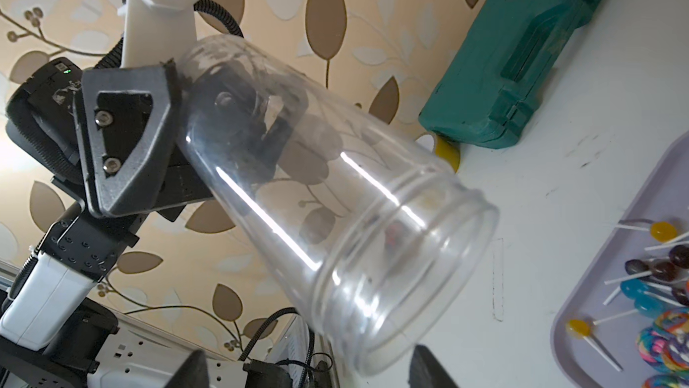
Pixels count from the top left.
[INFO] left or right from the gripper to the green case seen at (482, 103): right
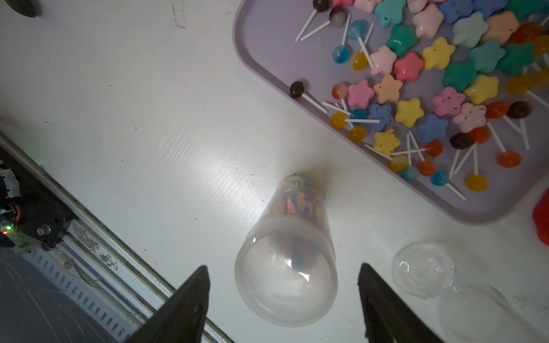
[INFO] left or right from the gripper to the lilac tray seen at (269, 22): left
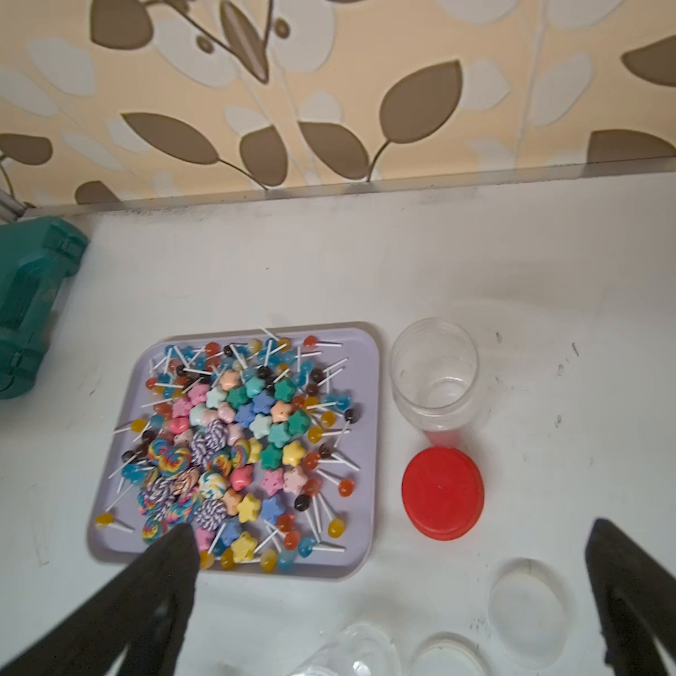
[INFO] left or right from the gripper to the red lid: right
